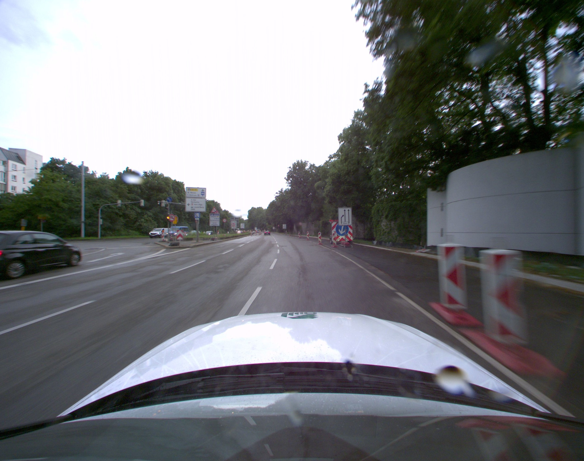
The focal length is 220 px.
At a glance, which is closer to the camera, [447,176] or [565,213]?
[565,213]

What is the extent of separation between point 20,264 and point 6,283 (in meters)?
1.02

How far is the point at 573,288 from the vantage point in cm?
492

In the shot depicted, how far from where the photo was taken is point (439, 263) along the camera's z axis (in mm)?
3906

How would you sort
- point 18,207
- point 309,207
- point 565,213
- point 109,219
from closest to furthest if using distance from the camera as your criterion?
point 565,213
point 18,207
point 109,219
point 309,207

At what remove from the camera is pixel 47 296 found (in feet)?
16.0

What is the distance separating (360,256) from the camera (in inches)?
465

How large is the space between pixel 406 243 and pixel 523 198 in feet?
37.4

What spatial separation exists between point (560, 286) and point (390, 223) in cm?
1598

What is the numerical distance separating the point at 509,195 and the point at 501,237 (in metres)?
1.66

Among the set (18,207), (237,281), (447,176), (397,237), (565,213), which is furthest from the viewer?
(18,207)

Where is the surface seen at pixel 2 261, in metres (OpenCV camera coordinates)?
(-8.48, 0.93, 6.32)

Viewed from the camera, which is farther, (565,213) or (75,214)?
(75,214)

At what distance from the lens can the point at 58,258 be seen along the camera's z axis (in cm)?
811

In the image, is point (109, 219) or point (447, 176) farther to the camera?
point (109, 219)

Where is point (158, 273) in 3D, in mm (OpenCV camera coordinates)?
(-4731, 1494, 7485)

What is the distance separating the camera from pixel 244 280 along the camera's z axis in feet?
21.8

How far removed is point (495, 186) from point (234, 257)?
12286 mm

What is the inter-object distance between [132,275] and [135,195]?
58348mm

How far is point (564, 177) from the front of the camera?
7.75 metres

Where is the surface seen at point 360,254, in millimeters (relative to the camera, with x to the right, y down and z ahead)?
(3763, 1485, 12745)

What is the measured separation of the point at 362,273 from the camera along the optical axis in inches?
290

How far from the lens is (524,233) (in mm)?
8324
